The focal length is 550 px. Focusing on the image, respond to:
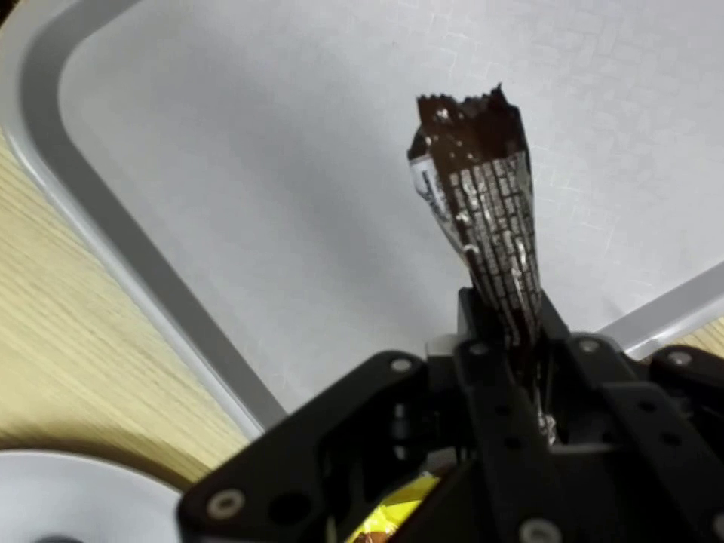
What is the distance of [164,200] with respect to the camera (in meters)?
0.287

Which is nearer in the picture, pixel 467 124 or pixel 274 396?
pixel 467 124

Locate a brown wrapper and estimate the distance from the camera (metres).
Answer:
(493,214), 0.137 metres

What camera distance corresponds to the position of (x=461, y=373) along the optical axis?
0.372 ft

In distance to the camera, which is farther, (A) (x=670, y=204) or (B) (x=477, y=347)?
(A) (x=670, y=204)

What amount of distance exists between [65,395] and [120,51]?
7.55 inches

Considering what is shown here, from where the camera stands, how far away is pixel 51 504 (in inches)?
13.62

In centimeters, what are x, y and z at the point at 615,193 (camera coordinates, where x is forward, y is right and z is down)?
(28.1, 13.4, -4.1)

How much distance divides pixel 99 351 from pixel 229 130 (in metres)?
0.146

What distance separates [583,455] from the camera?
90mm

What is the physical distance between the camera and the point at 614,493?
0.081 metres

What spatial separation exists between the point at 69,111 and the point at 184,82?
57 mm

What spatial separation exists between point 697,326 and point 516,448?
25.7 centimetres

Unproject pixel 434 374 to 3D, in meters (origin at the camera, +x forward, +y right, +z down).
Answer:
(0.126, 0.017, 0.024)

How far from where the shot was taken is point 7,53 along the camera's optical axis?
0.833 feet

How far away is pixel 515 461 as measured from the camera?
0.267ft

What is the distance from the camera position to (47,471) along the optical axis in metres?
0.334

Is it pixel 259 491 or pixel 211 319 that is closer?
pixel 259 491
